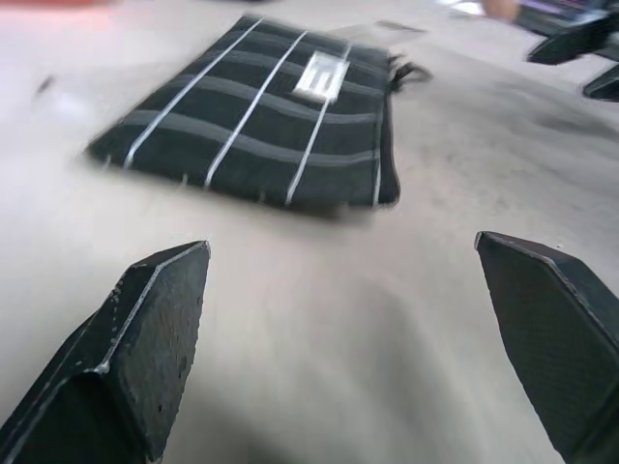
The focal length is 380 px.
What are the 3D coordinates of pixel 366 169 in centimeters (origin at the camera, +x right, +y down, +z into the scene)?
(2.4, -2.9, 17.4)

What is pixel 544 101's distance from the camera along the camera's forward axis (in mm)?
341

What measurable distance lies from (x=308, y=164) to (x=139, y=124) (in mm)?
76

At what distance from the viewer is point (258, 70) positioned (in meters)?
0.229

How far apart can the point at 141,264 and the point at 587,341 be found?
80mm

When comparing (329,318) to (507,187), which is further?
(507,187)

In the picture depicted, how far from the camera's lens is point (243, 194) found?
153 millimetres

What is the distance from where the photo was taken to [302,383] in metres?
0.106

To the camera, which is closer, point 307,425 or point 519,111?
point 307,425

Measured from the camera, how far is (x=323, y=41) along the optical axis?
278mm

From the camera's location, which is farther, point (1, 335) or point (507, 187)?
point (507, 187)

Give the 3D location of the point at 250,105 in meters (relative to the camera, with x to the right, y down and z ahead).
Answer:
(-0.031, -0.066, 0.197)

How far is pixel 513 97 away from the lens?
0.335m

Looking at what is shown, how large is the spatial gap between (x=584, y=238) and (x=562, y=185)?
5.1 centimetres

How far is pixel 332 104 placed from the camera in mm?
215

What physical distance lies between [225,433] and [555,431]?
0.070 metres

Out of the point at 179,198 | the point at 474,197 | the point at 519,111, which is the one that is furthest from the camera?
the point at 519,111

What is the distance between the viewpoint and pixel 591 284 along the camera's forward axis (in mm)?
66

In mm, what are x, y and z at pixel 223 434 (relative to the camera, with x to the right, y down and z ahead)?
(-21, 48, 92)

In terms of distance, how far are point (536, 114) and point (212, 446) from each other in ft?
1.100

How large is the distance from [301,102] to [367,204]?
8.4 cm

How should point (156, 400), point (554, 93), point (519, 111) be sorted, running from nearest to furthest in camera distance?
1. point (156, 400)
2. point (519, 111)
3. point (554, 93)

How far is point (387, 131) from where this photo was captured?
21.0cm
